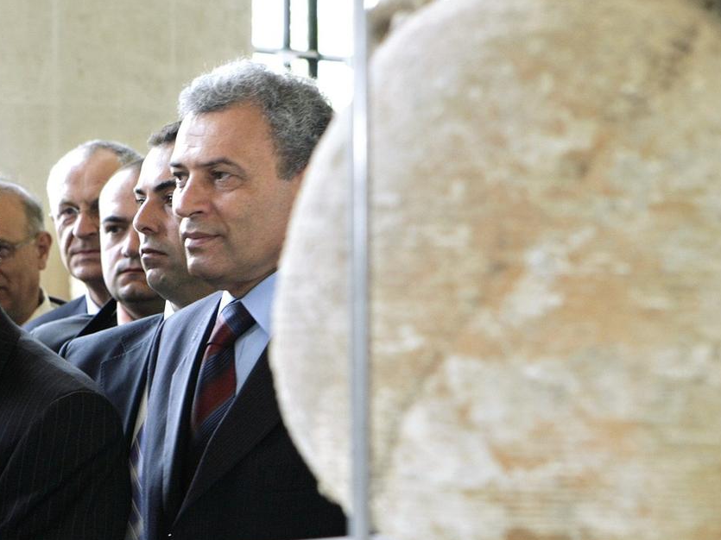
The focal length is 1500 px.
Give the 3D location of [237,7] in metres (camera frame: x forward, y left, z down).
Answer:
(12.50, 1.02, -2.19)

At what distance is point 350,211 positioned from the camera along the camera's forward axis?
5.20 ft

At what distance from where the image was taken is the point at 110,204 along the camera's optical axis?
6618mm

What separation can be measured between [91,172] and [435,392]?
608cm

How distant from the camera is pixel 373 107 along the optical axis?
1624 millimetres

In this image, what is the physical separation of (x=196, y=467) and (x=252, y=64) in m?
1.50

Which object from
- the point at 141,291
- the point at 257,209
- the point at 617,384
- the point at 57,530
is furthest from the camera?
the point at 141,291

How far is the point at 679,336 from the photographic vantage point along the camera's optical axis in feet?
4.78

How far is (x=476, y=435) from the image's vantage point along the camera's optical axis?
1498mm

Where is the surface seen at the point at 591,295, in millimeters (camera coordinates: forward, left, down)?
(1451, -223, 25)

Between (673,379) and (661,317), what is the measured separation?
6 cm

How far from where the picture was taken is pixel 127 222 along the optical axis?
649cm

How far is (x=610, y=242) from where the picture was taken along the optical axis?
1458 millimetres

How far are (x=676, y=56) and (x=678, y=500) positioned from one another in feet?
1.49

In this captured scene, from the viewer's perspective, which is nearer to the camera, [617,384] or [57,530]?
[617,384]

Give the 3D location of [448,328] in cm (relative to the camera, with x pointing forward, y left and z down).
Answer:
(149, -9, 6)

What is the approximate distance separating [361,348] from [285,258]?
237mm

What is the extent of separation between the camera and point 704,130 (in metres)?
1.51

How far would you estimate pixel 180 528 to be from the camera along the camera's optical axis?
4.00m

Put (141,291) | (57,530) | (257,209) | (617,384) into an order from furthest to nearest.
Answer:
(141,291), (257,209), (57,530), (617,384)

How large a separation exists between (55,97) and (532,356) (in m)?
10.1

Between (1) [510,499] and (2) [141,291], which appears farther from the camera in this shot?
(2) [141,291]
